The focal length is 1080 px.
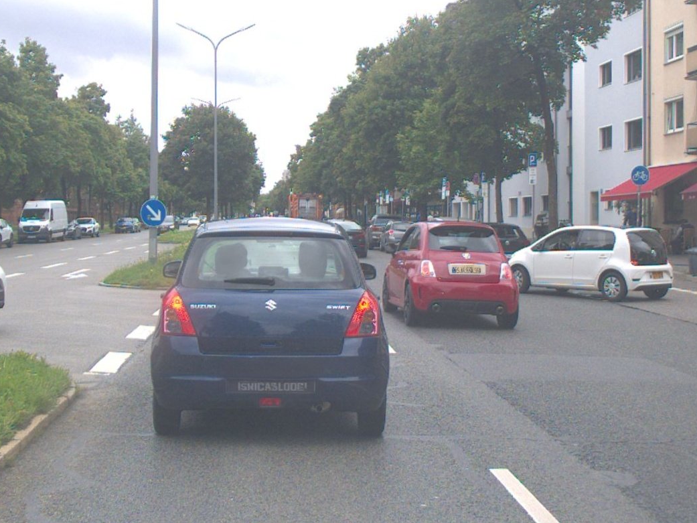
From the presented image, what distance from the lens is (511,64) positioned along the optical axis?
31265mm

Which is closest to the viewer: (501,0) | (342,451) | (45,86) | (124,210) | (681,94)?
(342,451)

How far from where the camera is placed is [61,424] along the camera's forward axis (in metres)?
7.89

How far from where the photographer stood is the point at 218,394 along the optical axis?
7.11 metres

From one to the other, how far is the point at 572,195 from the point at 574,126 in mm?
3487

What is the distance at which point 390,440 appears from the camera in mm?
7296

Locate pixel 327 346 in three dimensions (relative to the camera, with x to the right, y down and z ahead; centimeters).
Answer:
(-14, 53, 714)

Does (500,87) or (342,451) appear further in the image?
(500,87)

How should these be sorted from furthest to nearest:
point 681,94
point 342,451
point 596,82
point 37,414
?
point 596,82 > point 681,94 > point 37,414 > point 342,451

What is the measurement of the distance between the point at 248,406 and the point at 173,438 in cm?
55

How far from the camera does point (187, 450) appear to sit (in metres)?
6.98

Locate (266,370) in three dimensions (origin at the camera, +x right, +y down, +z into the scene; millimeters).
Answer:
(-546, 687, 7182)

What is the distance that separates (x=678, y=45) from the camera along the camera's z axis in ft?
144

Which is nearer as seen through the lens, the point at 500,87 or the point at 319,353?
the point at 319,353

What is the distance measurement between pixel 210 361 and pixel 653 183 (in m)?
37.0

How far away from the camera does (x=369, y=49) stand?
7312cm

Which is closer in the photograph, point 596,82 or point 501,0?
point 501,0

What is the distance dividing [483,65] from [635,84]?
18.5m

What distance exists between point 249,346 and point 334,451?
0.85m

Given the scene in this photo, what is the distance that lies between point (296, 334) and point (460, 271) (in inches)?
312

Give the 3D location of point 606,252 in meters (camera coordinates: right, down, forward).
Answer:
(5.21, -0.19, 22.15)

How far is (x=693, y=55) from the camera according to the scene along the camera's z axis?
133 feet

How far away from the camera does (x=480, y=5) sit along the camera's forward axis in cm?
3255
